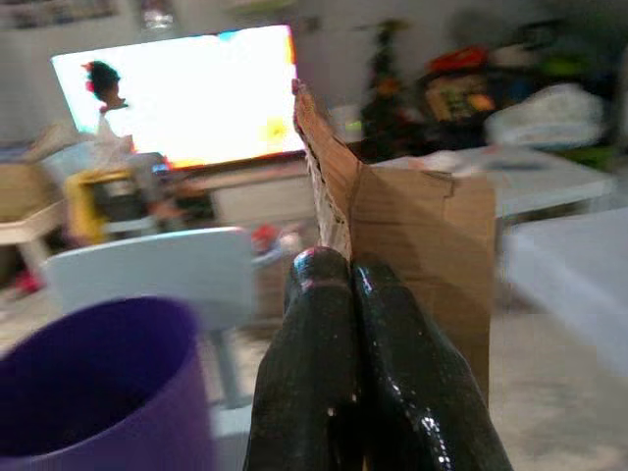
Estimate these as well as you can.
Operator: Could you estimate how far the spot at x=393, y=296 is from the camera?
A. 50 mm
B. 24 mm
C. 72 mm
D. 34 mm
Robot: C
Operator: How far away does the spot at x=462, y=293 sit from the point where this was shot?
A. 838 mm
B. 245 mm
C. 132 mm
D. 453 mm
Robot: C
Operator: Let me know the depth of the spot at x=470, y=307.
A. 70 mm
B. 37 mm
C. 132 mm
Robot: C
Operator: Can you see whether the spot at x=411, y=233 or the spot at x=56, y=273 is farther from the camera?
A. the spot at x=411, y=233
B. the spot at x=56, y=273
Robot: B
